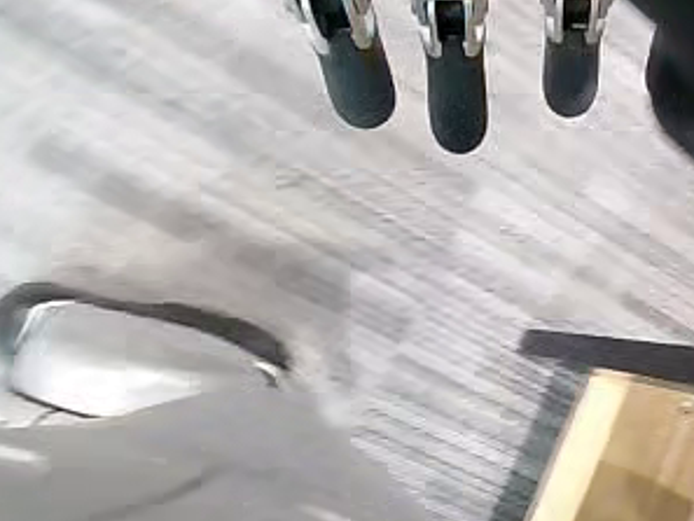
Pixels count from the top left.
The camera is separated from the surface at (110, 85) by 0.540 m.
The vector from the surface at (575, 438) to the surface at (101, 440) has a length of 0.412 m.
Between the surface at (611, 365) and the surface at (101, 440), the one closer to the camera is the surface at (101, 440).
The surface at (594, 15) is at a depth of 0.152 m.
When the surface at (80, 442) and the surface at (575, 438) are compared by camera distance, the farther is the surface at (575, 438).
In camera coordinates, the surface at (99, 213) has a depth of 0.537 m.
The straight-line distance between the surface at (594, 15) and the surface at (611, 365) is 0.339 m.
